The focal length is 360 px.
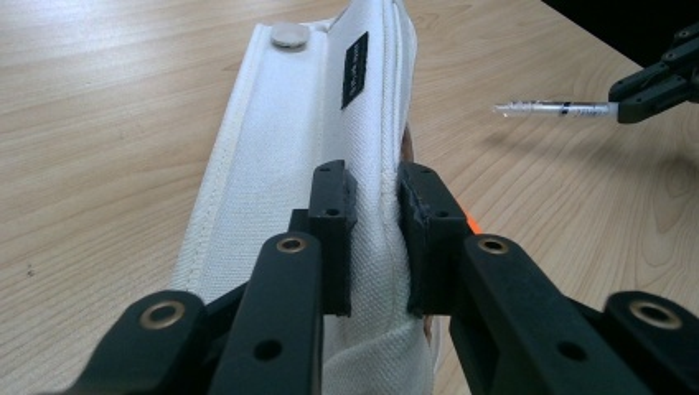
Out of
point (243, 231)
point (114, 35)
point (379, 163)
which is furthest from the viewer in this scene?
point (114, 35)

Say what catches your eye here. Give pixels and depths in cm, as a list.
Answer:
- pen (551, 107): 26.7 cm
- white fabric pencil case (305, 140): 20.7 cm

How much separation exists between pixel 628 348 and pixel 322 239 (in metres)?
0.06

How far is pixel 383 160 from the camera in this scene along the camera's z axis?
113 mm

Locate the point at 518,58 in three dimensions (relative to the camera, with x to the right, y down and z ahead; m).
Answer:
(0.182, -0.148, 0.379)

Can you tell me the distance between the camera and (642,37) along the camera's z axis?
1.685ft

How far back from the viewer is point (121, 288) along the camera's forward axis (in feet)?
0.49

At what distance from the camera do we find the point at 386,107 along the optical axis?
131 mm

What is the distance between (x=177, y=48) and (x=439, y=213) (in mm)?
237

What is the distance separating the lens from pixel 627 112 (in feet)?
0.88

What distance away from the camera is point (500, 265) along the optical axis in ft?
0.22

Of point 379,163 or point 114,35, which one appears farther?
point 114,35

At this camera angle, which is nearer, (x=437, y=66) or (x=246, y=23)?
(x=246, y=23)

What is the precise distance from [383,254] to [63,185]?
0.538 feet

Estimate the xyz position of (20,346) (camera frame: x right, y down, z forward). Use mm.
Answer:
(-119, 55, 130)

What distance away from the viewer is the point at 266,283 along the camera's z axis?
64mm

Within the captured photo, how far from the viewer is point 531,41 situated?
0.41 metres

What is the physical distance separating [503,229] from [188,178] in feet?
0.62
